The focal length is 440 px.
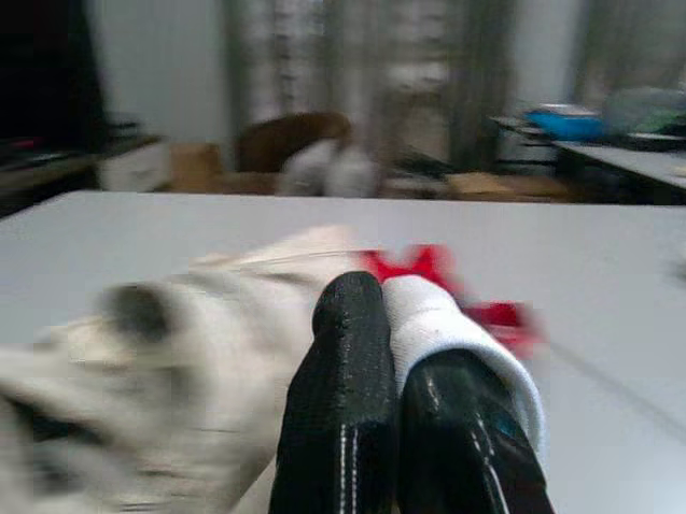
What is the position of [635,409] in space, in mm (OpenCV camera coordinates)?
(208, 108, 306)

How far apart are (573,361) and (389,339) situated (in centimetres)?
34.5

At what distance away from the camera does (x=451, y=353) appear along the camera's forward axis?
6.7 centimetres

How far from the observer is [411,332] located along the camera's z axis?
2.77 inches

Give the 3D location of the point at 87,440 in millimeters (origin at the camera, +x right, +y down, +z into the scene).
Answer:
(-94, 68, 161)

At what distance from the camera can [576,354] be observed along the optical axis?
1.198 feet

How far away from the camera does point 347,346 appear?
0.07 meters

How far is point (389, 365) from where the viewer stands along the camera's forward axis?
2.56 inches

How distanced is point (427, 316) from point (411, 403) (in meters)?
0.02

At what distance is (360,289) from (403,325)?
0.049 ft

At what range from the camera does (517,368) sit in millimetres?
66

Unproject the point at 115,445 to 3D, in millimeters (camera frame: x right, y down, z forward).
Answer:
(-81, 67, 155)

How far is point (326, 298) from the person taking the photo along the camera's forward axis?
0.09m

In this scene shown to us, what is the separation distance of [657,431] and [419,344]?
0.31 m

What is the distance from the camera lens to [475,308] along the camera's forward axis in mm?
367

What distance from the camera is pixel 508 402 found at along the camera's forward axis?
0.06m

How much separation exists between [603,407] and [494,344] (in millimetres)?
304
